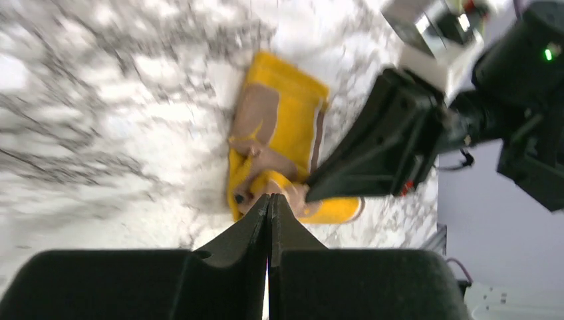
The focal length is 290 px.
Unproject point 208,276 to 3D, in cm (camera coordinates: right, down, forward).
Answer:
(-1.1, 1.7, 4.3)

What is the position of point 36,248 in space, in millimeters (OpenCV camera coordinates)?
(-151, 52, 174)

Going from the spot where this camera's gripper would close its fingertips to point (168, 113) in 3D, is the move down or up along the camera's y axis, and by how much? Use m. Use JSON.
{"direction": "up", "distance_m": 0.058}

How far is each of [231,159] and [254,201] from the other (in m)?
0.051

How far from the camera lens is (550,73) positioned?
0.207m

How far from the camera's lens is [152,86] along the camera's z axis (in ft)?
0.710

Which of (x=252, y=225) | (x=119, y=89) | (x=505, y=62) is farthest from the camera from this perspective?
(x=505, y=62)

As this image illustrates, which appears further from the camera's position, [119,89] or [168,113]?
[168,113]

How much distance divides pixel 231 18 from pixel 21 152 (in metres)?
0.191

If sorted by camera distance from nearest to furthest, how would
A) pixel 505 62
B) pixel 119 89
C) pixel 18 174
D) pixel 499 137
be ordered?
1. pixel 18 174
2. pixel 119 89
3. pixel 505 62
4. pixel 499 137

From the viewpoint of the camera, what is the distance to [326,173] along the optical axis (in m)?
0.249

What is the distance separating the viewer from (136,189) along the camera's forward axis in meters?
0.214

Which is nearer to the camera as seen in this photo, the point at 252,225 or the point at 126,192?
the point at 252,225

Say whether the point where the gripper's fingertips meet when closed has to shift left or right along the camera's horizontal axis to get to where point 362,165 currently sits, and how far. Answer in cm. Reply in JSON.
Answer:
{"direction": "right", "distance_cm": 7.2}

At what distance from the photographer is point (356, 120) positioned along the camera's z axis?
25.0cm

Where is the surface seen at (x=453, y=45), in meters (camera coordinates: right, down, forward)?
(0.114, -0.080, 0.193)

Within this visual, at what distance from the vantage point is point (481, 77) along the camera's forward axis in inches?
9.71

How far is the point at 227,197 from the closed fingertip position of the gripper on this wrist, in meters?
0.131

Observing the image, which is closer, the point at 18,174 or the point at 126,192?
the point at 18,174

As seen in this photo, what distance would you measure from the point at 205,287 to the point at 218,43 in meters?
0.251

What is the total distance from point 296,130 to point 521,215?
69.1 cm

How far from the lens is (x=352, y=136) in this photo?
246mm

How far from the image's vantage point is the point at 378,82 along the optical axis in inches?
9.35

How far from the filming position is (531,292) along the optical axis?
708mm

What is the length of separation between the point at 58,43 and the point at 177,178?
0.117m

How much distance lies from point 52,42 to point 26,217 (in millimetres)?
106

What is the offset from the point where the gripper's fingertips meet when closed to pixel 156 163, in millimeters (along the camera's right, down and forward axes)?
(-92, -19, 74)
